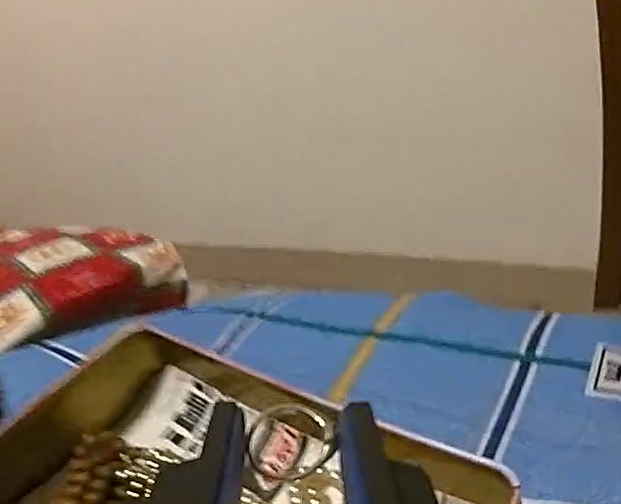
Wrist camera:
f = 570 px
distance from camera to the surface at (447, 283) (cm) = 136
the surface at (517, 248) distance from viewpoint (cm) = 123
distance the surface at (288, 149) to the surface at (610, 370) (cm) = 119
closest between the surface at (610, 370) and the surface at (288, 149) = surface at (610, 370)
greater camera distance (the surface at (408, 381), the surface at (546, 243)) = surface at (546, 243)
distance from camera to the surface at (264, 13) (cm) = 119
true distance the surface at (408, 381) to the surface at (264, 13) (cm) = 113
